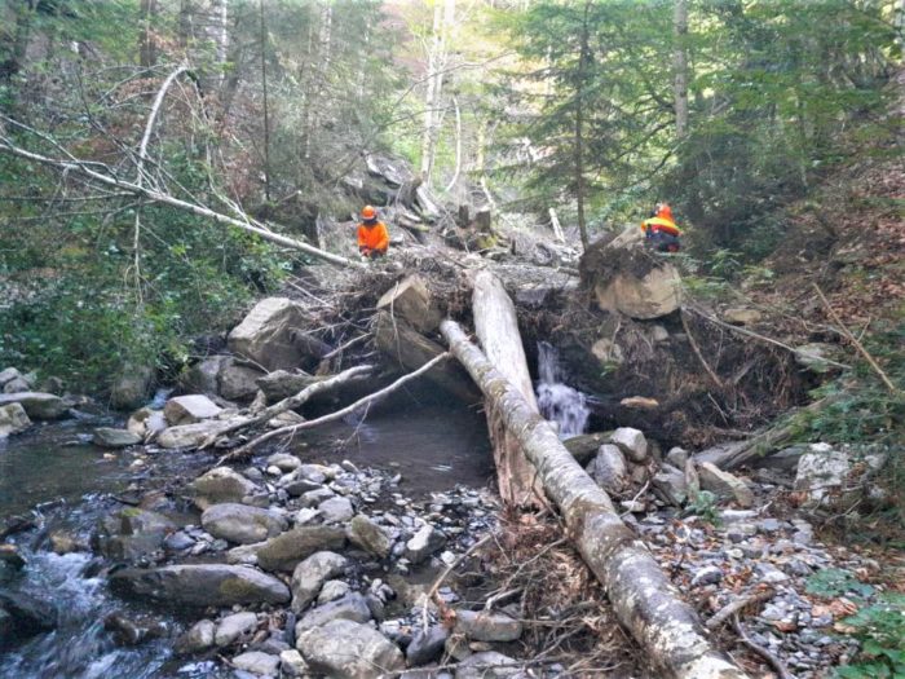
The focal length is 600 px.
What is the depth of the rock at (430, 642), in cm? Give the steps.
Edges: (405, 657), (449, 634)
Physical size ~ 30.2 cm
Size in the image = sqrt((449 - 405)**2 + (657 - 634)**2) = 50 px
Distance = focal length * physical size / size in the image = 600 * 30.2 / 50 = 362.4 cm
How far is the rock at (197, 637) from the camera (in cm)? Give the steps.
Edges: (177, 654), (215, 624)
Physical size ~ 31.0 cm
Size in the image = sqrt((215 - 177)**2 + (654 - 624)**2) = 48 px
Distance = focal length * physical size / size in the image = 600 * 31.0 / 48 = 387.5 cm
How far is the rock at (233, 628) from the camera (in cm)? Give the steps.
Edges: (214, 643), (257, 616)
Physical size ~ 33.8 cm
Size in the image = sqrt((257 - 214)**2 + (643 - 616)**2) = 51 px
Distance = focal length * physical size / size in the image = 600 * 33.8 / 51 = 397.6 cm
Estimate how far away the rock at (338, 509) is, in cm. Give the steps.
Edges: (317, 509), (353, 509)
Physical size ~ 33.3 cm
Size in the image = 353 - 317 = 36 px
Distance = focal length * physical size / size in the image = 600 * 33.3 / 36 = 555.0 cm
